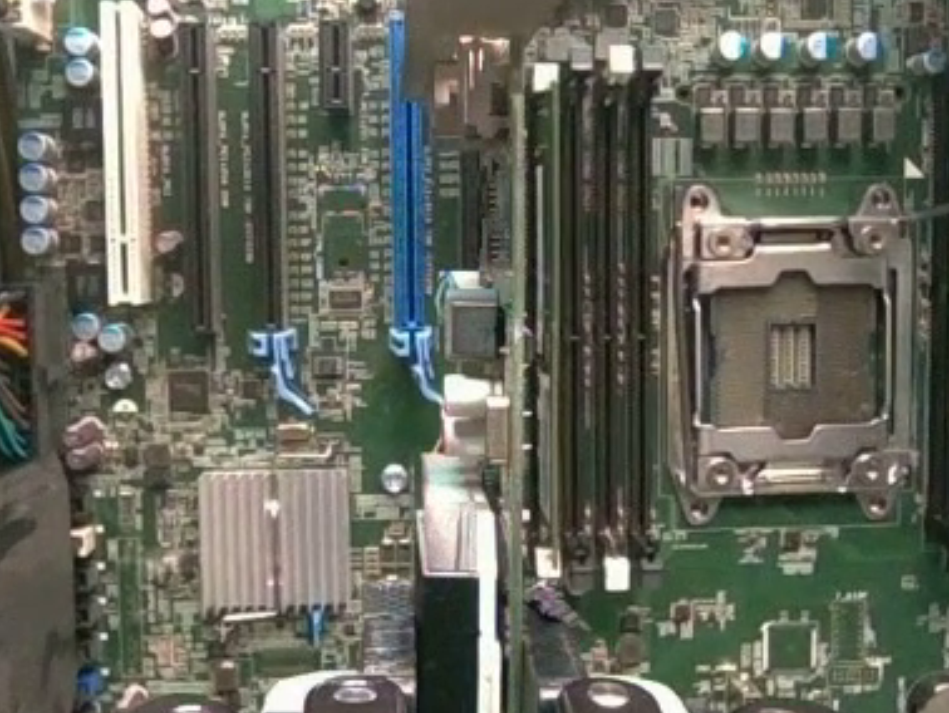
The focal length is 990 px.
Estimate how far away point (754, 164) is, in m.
0.297
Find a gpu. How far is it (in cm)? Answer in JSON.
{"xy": [453, 681], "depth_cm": 12.2}
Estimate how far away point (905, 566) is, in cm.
30.6
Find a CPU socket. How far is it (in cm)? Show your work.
Position in the image: (797, 355)
Endpoints: (789, 219), (789, 493)
Size in the image = 493 - 219 = 274 px
Actual size ≈ 8.3 cm
Depth = focal length * actual size / size in the image = 990 * 8.3 / 274 = 30.0 cm
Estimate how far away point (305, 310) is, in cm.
29.6
